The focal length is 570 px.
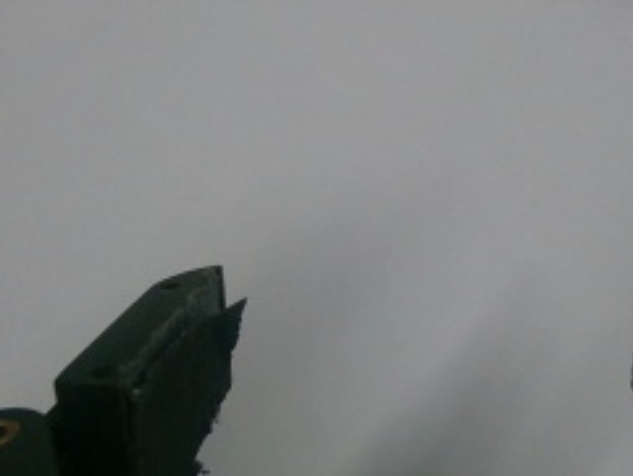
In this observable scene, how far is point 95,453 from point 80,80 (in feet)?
0.617

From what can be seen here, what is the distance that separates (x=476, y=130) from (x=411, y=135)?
0.025 meters

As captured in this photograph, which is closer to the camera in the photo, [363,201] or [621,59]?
[363,201]

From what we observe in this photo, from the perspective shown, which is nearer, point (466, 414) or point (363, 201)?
point (466, 414)

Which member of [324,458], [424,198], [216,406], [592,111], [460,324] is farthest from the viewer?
[592,111]

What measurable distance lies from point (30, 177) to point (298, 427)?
12.2cm

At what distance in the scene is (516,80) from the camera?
220 mm

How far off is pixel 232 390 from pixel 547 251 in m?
0.104

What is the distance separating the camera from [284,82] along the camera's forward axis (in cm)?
22.1

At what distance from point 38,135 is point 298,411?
135 millimetres

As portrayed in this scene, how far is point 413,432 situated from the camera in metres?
0.142

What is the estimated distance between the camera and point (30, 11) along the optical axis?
0.820 ft

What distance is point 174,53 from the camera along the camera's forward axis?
233mm

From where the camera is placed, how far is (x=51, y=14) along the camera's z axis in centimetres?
24.9

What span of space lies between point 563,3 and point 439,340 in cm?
18.1

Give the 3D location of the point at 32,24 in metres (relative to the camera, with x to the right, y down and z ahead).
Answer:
(-0.112, -0.085, 0.245)

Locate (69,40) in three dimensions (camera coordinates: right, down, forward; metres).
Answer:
(-0.096, -0.077, 0.239)

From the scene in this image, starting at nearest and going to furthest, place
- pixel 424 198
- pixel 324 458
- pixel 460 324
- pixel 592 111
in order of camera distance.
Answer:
pixel 324 458, pixel 460 324, pixel 424 198, pixel 592 111

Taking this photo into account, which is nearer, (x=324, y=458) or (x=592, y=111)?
(x=324, y=458)

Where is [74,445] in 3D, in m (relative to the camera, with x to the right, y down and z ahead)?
(-0.028, 0.024, 0.068)

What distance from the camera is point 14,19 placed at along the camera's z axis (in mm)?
248

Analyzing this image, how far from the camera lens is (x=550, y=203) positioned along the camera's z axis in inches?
7.25

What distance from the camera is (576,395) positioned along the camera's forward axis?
14.6 cm
